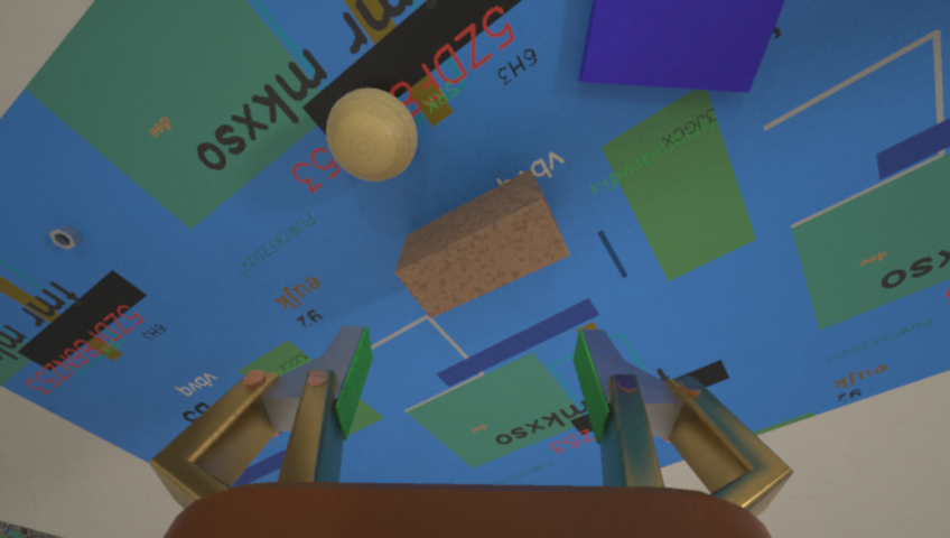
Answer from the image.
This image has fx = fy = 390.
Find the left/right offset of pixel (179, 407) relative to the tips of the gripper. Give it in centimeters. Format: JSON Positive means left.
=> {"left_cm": 19.4}
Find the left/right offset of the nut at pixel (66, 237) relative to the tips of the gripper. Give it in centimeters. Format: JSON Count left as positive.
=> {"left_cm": 19.9}
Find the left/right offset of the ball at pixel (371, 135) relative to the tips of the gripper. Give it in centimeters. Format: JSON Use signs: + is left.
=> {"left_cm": 3.5}
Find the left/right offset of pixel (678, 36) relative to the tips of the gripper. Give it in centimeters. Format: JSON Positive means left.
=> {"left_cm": -7.4}
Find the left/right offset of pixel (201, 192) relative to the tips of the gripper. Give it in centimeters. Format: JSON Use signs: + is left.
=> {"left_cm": 12.5}
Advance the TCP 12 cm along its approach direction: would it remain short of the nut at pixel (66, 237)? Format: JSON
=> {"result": false}
